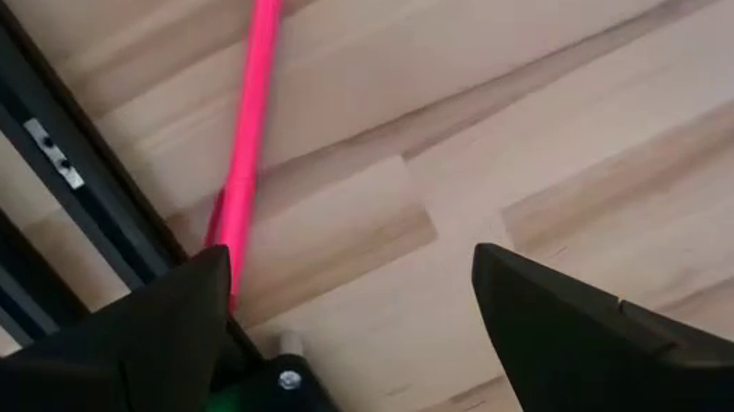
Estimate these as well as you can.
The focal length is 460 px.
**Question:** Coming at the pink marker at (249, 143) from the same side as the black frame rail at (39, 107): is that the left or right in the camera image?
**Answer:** left

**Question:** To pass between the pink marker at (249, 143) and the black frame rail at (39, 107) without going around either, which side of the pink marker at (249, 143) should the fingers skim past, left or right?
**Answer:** left

